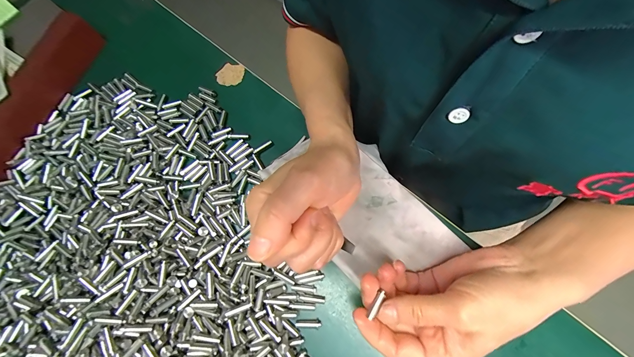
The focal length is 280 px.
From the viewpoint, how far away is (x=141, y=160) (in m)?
0.27

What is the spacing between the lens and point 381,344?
0.19m

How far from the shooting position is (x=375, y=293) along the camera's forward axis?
0.19 metres

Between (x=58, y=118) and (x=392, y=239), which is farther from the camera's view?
(x=58, y=118)

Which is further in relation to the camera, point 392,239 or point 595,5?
point 392,239

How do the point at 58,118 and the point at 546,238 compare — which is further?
the point at 58,118

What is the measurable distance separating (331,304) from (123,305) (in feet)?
0.53

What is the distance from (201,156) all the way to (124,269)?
11.6 cm

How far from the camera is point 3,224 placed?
0.874 ft

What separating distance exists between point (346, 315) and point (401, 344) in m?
0.05

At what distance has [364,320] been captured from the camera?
0.19 m

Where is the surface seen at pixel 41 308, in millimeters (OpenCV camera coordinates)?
(-223, 105, 224)

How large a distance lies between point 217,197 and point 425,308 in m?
0.19

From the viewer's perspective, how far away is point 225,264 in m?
0.23

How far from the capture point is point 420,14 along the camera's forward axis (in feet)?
0.47

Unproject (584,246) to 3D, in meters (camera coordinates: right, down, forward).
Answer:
(0.186, 0.047, 0.192)

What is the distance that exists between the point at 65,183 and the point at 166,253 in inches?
5.08

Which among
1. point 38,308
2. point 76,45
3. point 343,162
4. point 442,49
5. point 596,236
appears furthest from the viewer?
point 76,45

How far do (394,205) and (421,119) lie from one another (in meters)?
0.10

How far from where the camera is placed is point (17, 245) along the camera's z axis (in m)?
0.26

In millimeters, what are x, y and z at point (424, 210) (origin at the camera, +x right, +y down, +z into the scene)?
(96, 28, 247)

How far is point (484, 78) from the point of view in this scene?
0.445 ft

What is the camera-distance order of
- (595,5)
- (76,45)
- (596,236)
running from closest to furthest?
1. (595,5)
2. (596,236)
3. (76,45)
